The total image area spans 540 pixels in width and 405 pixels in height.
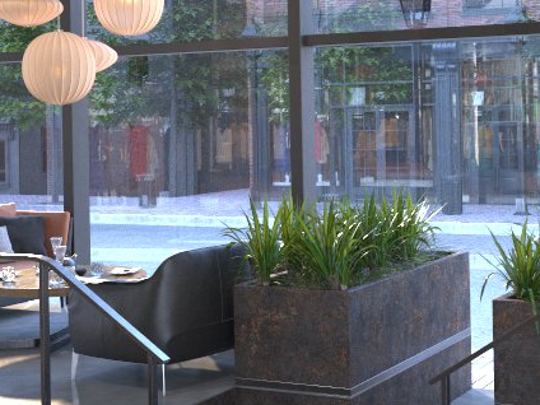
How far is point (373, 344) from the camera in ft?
20.2

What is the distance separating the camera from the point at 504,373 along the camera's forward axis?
5.50 meters

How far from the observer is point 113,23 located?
292 inches

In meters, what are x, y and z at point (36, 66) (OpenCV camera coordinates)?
(-1.47, -0.86, 7.20)

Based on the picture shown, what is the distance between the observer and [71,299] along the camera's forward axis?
6.45m

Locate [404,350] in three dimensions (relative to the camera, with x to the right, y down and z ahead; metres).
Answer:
(0.77, 0.85, 6.53)

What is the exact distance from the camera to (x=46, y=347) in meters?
5.16

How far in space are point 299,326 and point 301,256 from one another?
37cm

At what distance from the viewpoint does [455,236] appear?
20.0 meters

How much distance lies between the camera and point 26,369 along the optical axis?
683cm

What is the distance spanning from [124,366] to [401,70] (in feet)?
58.9

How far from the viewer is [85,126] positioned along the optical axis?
9190mm

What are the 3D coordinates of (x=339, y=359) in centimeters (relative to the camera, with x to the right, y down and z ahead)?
(36, 81, 595)

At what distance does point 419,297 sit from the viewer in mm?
6724

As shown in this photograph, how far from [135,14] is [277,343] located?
2.51 m

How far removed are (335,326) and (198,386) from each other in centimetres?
87
